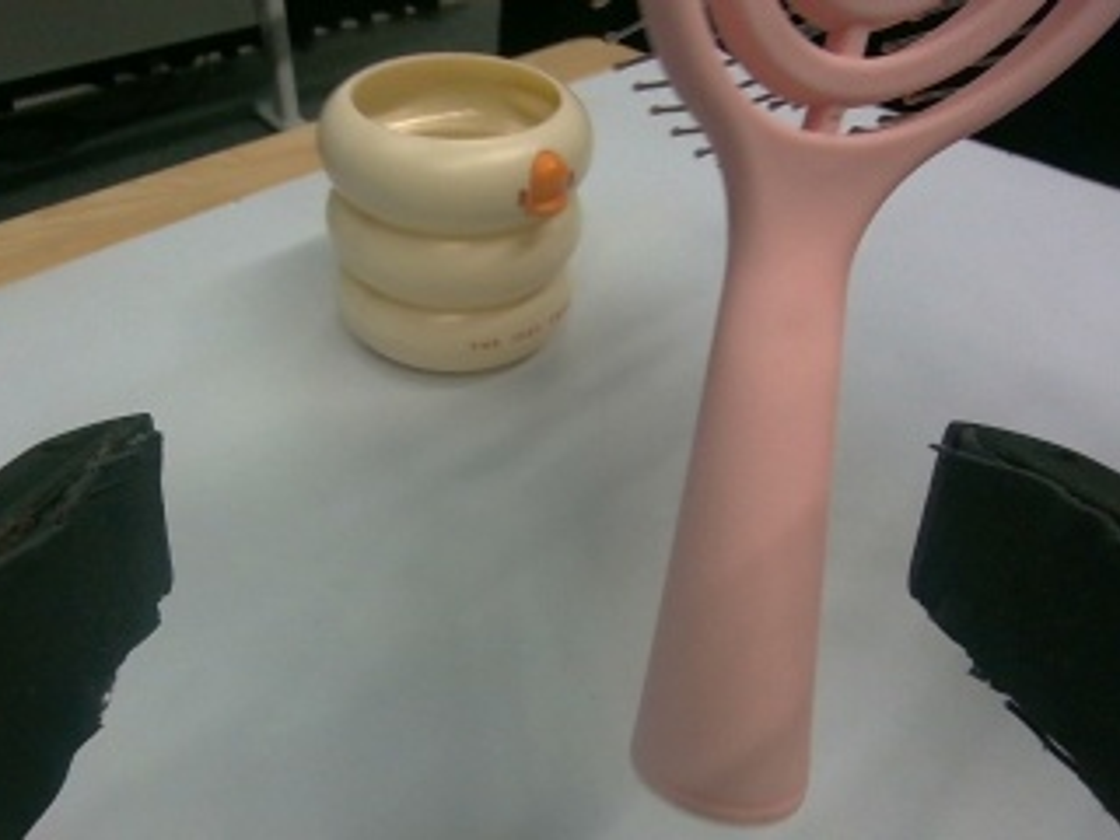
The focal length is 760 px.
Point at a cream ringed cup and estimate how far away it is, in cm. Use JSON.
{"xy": [456, 211], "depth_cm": 25.9}
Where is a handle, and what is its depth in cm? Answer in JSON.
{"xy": [761, 526], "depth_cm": 11.9}
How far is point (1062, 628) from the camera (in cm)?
7.1
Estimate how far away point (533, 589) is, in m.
0.25
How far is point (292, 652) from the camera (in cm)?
22.8
